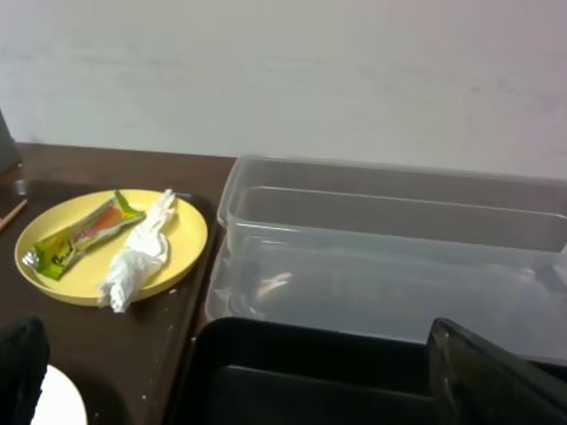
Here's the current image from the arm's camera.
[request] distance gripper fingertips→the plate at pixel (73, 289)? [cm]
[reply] 28.4
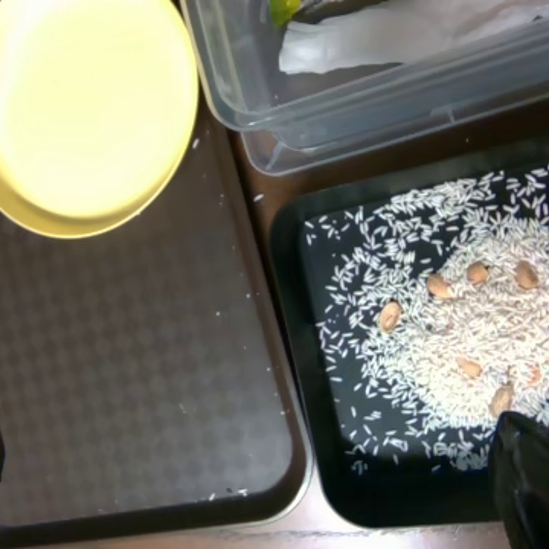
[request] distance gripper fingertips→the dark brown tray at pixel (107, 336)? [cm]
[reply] 27.3
